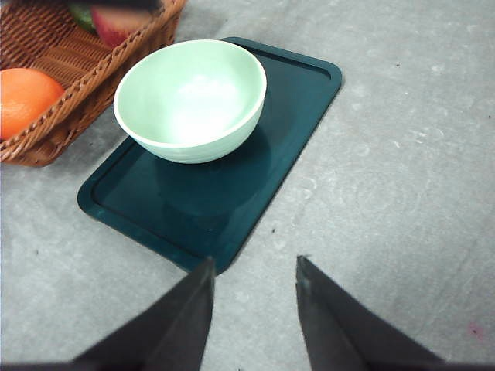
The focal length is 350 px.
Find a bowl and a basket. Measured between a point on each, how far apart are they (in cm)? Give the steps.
Bowl: at (189, 100), depth ≈ 35.8 cm
Basket: at (42, 38), depth ≈ 43.2 cm
Difference across the image ≈ 21.7 cm
Depth difference = 43.2 − 35.8 = 7.4 cm
Straight-line distance = √(difference across the image² + depth difference²) = √(21.7² + 7.4²) = 22.9 cm
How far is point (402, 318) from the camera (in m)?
0.25
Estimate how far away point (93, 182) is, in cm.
32.7
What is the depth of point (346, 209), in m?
0.30
